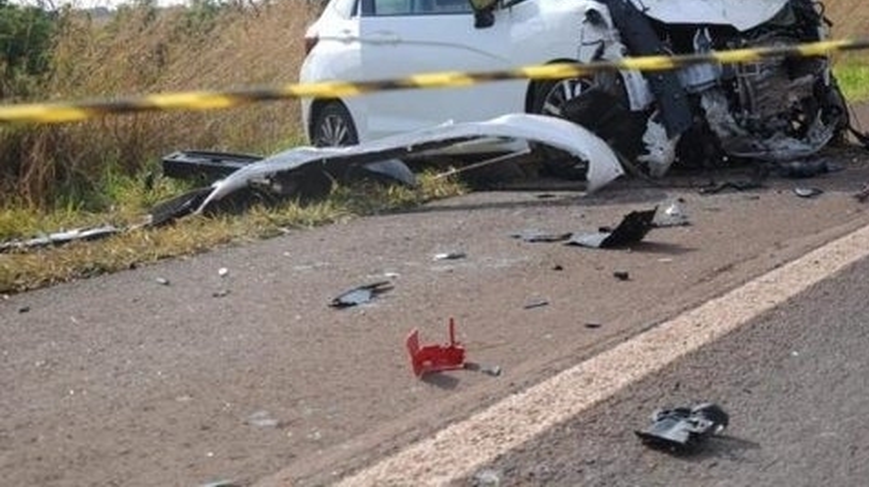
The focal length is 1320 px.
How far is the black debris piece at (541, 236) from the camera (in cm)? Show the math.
Opposite edges: (511, 237), (570, 237)
Actual span ≈ 28.6 cm
Span in pixels = 570 - 511 = 59 px
Distance from the camera = focal length × actual span / span in pixels = 1320 × 28.6 / 59 = 639.9 cm
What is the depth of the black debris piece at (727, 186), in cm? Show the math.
Opposite edges: (699, 190), (763, 183)
Actual span ≈ 36.9 cm
Span in pixels = √((763 - 699)² + (190 - 183)²) = 64 px
Distance from the camera = focal length × actual span / span in pixels = 1320 × 36.9 / 64 = 761.1 cm
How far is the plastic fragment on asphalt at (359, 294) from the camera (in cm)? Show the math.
Opposite edges: (328, 305), (391, 287)
Actual span ≈ 26.8 cm
Span in pixels = √((391 - 328)² + (305 - 287)²) = 66 px
Distance from the camera = focal length × actual span / span in pixels = 1320 × 26.8 / 66 = 536.0 cm
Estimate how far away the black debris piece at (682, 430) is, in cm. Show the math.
Opposite edges: (635, 434), (729, 420)
Actual span ≈ 25.6 cm
Span in pixels = √((729 - 635)² + (434 - 420)²) = 95 px
Distance from the camera = focal length × actual span / span in pixels = 1320 × 25.6 / 95 = 355.7 cm
